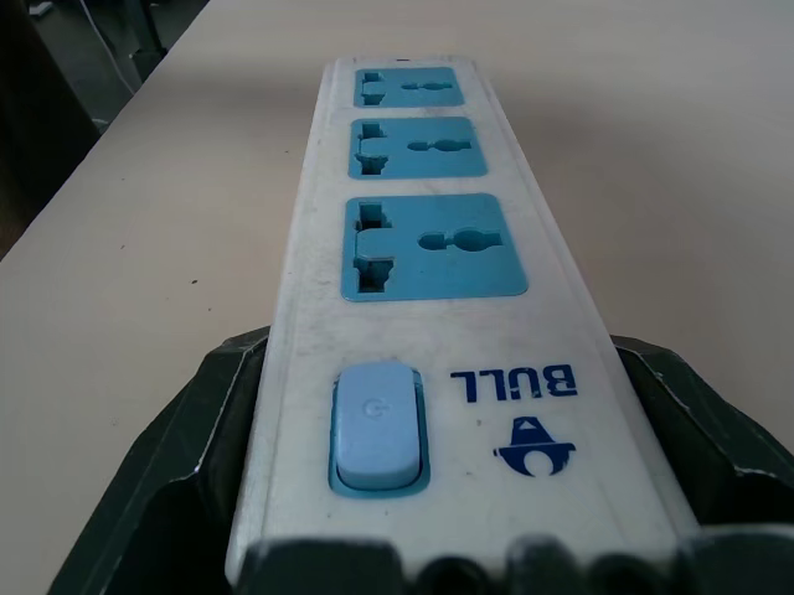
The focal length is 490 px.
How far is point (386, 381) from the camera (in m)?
0.067
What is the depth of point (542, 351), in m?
0.072
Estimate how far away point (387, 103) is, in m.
0.134
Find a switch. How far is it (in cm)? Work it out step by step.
Location: (376, 420)
Endpoints: (371, 364), (380, 490)
Size in the image = √((380 − 371)² + (490 − 364)²) = 126 px
True size ≈ 1.7 cm
Depth = focal length × true size ÷ size in the image = 490 × 1.7 ÷ 126 = 6.6 cm
